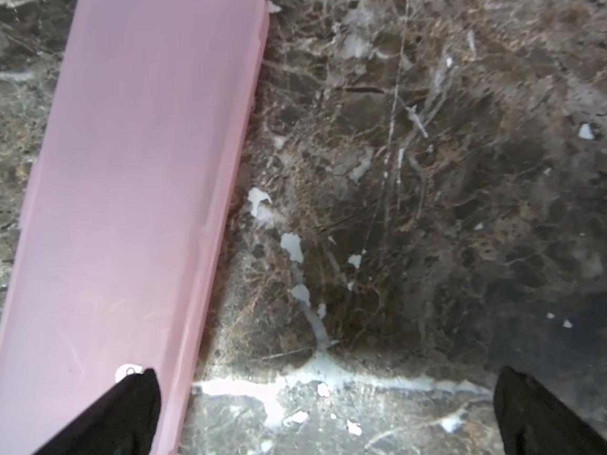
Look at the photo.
The gripper is lined up with the outer pink case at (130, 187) once it moves 8.6 cm left and 1.7 cm up.
Along the tool axis, the outer pink case sits beyond the tool tip by 7.5 cm.
